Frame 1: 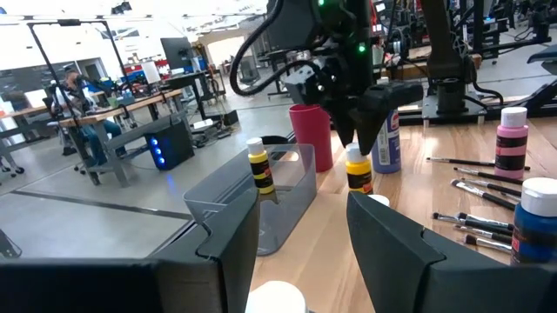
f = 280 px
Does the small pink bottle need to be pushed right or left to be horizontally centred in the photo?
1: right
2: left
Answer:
2
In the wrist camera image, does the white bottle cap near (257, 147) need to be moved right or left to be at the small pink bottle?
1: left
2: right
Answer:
2
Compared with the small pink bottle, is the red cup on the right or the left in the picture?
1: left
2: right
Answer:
1
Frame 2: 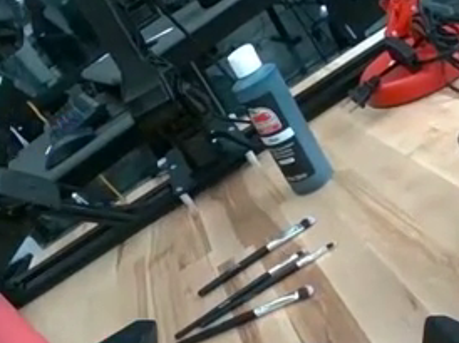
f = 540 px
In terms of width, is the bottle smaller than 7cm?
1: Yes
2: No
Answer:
1
